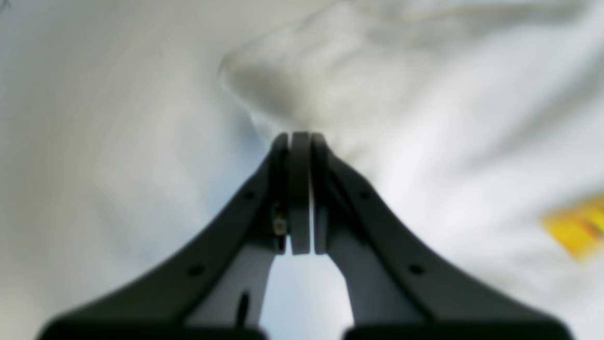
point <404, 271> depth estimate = 0.057 m.
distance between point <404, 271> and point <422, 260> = 0.006 m.
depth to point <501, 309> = 0.049 m.
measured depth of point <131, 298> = 0.052 m.
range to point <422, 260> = 0.061 m.
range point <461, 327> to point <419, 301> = 0.013 m.
